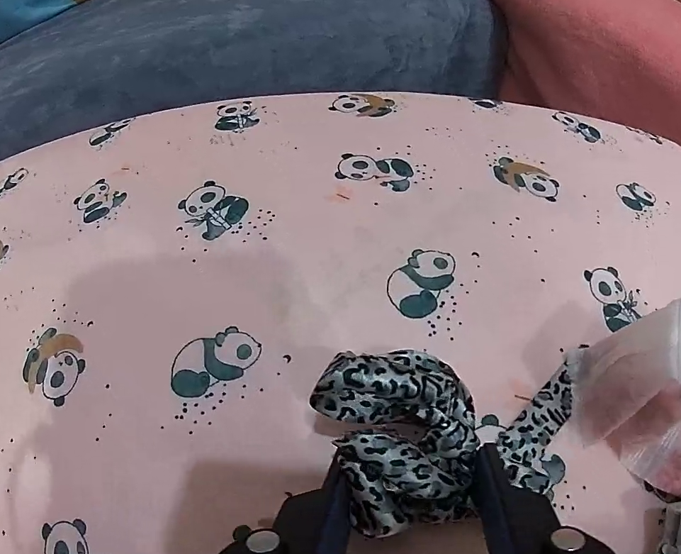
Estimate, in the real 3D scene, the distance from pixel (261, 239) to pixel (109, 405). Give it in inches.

3.3 in.

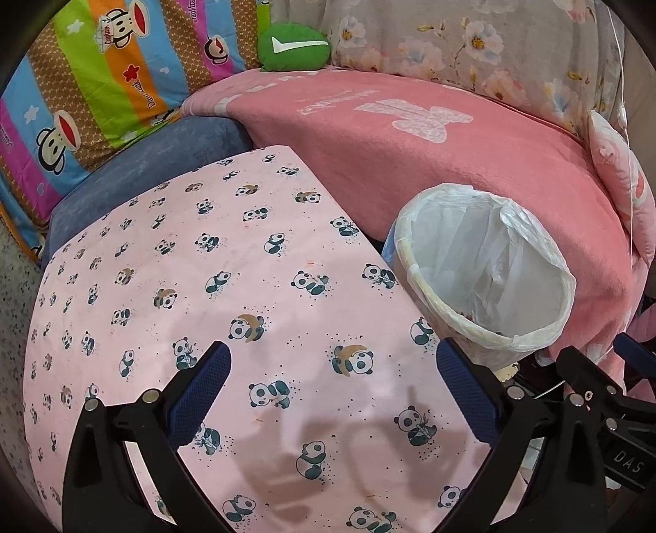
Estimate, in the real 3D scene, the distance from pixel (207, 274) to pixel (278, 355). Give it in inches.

5.0 in.

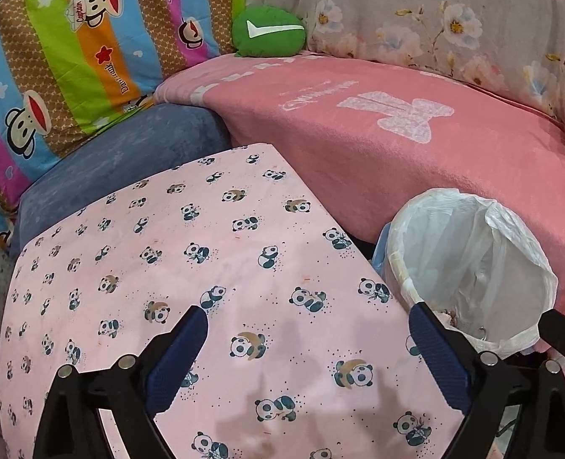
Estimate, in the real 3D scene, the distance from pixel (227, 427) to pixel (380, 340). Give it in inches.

6.3 in.

